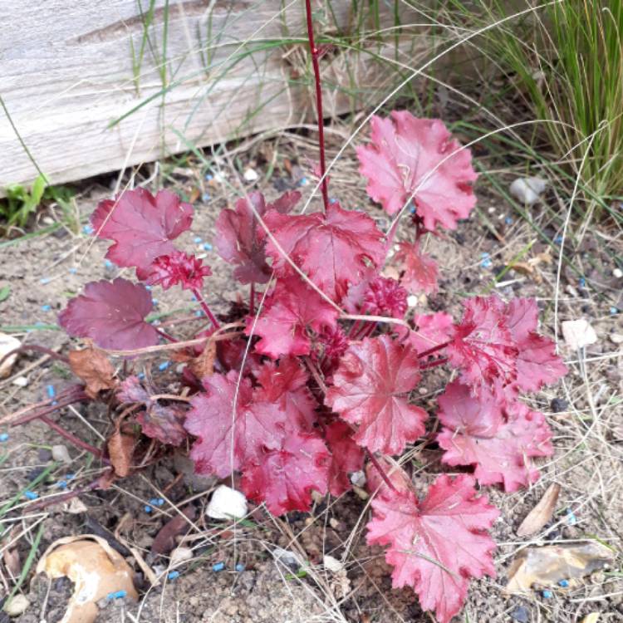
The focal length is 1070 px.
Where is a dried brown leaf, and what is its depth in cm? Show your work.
Location: (540, 512)
Edge pixels: (522, 536), (559, 485)
Size in pixels = sqrt((559 - 522)^2 + (536 - 485)^2) = 63 px
Actual size: about 2.9 cm
Distance = focal length * actual size / size in pixels = 1070 * 2.9 / 63 = 49.3 cm
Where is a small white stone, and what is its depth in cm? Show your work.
Location: (227, 503)
Edge pixels: (208, 505), (246, 502)
Size in pixels = sqrt((246 - 208)^2 + (505 - 502)^2) = 38 px
Actual size: about 1.8 cm
Distance = focal length * actual size / size in pixels = 1070 * 1.8 / 38 = 50.7 cm
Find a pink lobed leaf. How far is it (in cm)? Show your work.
Location: (419, 169)
Edge pixels: (370, 122), (469, 212)
Size in pixels = sqrt((469 - 370)^2 + (212 - 122)^2) = 134 px
Actual size: about 6.4 cm
Distance = focal length * actual size / size in pixels = 1070 * 6.4 / 134 = 51.1 cm
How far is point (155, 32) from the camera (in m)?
0.580
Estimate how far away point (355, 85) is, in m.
0.635
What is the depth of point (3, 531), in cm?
48.8
